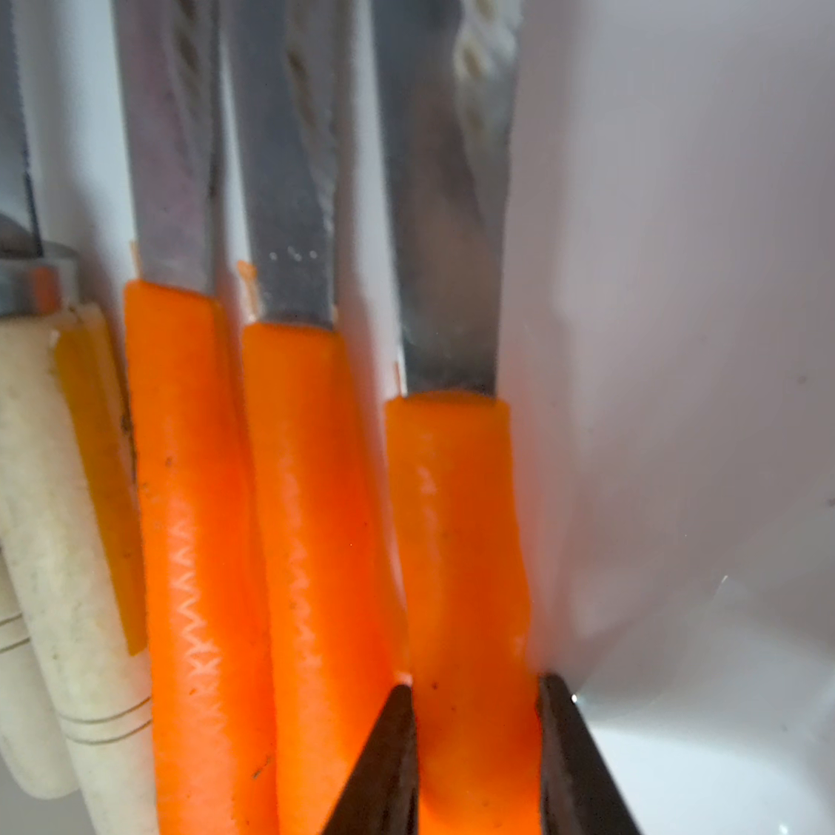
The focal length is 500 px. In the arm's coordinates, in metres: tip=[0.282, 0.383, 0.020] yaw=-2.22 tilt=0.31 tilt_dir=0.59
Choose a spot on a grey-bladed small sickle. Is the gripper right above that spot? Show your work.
Grey-bladed small sickle: pixel (165, 29)
Where the gripper would land: (484, 712)
Offset right in the picture: about -0.042 m
Offset up in the picture: about 0.103 m
Picture right, in the arm's axes = (cos(yaw), sin(yaw)) = (cos(-2.22), sin(-2.22)) = (-0.605, -0.797)
Picture up, in the arm's axes = (-sin(yaw), cos(yaw)) = (0.797, -0.605)
Move = offset right * picture right + offset up * picture up = -0.042 * (-0.605, -0.797) + 0.103 * (0.797, -0.605) = (0.108, -0.029) m
Target = tip + move = (0.282, 0.383) + (0.108, -0.029) = (0.390, 0.354) m
Length of the move = sqrt(0.108^2 + (-0.029)^2) = 0.112 m
Lined up (within 0.02 m)? 0.112 >= 0.02, so no
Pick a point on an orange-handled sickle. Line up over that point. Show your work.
Orange-handled sickle: pixel (446, 430)
Where the gripper would land: (484, 712)
Offset right in the picture: about -0.004 m
Offset up in the picture: about 0.056 m
Picture right, in the arm's axes = (cos(yaw), sin(yaw)) = (cos(-2.22), sin(-2.22)) = (-0.605, -0.797)
Picture up, in the arm's axes = (-sin(yaw), cos(yaw)) = (0.797, -0.605)
Move = offset right * picture right + offset up * picture up = -0.004 * (-0.605, -0.797) + 0.056 * (0.797, -0.605) = (0.047, -0.031) m
Target = tip + move = (0.282, 0.383) + (0.047, -0.031) = (0.329, 0.352) m
Length of the move = sqrt(0.047^2 + (-0.031)^2) = 0.056 m
Lined up before moving (within 0.02 m)? 0.056 >= 0.02, so no
